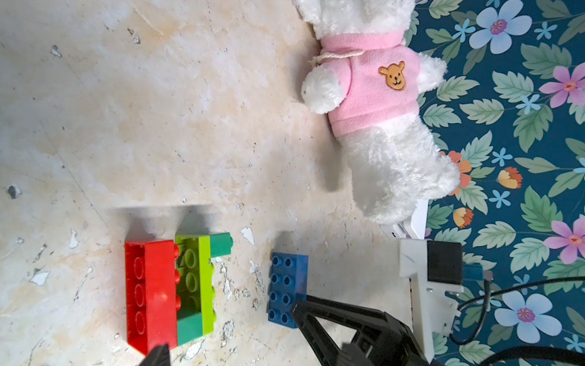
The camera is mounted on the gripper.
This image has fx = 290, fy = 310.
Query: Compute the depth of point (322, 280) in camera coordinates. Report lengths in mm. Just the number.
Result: 371
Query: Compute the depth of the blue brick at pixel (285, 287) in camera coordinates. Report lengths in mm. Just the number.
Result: 280
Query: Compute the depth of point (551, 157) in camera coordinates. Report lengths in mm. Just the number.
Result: 564
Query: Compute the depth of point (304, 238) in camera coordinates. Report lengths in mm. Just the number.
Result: 347
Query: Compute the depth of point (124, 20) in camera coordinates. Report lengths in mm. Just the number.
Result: 195
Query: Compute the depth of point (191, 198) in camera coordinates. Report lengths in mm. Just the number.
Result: 227
